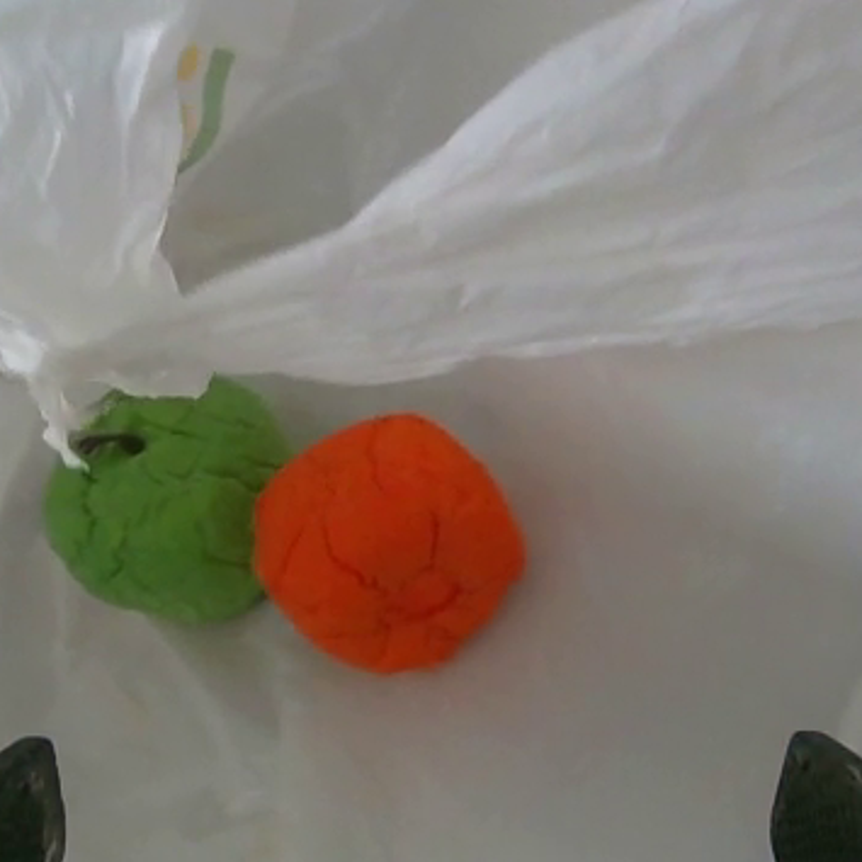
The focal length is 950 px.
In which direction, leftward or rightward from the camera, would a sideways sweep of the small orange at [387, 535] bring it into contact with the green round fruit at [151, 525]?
leftward

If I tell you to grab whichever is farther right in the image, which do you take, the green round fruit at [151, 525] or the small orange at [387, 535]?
the small orange

